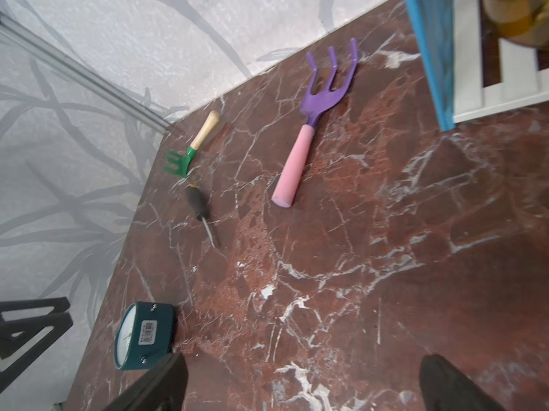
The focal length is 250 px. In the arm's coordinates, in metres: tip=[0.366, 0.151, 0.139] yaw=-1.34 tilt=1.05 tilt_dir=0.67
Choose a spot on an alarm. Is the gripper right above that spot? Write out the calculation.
Alarm: pixel (145, 336)
Going straight down, the gripper lands at: (405, 356)
Error right in the image: about -0.339 m
Error up in the image: about 0.017 m
Image right, in the arm's axes = (cos(yaw), sin(yaw)) = (cos(-1.34), sin(-1.34)) = (0.229, -0.973)
Image up, in the arm's axes = (-sin(yaw), cos(yaw)) = (0.973, 0.229)
Move = error right * image right + error up * image up = -0.339 * (0.229, -0.973) + 0.017 * (0.973, 0.229) = (-0.061, 0.334) m
New position = tip + move = (0.366, 0.151) + (-0.061, 0.334) = (0.305, 0.485) m
Length of the move = sqrt((-0.061)^2 + 0.334^2) = 0.340 m
Lined up (within 0.02 m)? 0.340 >= 0.02, so no
